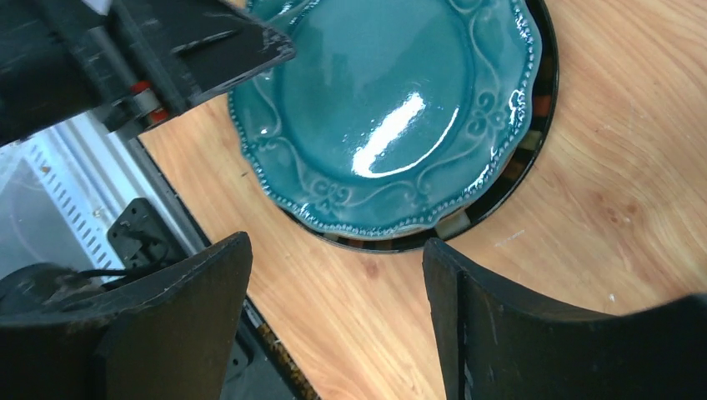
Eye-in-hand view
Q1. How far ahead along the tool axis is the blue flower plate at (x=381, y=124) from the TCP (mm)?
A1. It's 109 mm.

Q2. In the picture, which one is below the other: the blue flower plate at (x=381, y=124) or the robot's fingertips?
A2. In the picture, the robot's fingertips are below the blue flower plate at (x=381, y=124).

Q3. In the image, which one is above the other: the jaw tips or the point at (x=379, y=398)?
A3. The jaw tips appear above the point at (x=379, y=398) in the image.

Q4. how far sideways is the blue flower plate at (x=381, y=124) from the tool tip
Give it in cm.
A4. 2.7 cm to the right to line up with the blue flower plate at (x=381, y=124).

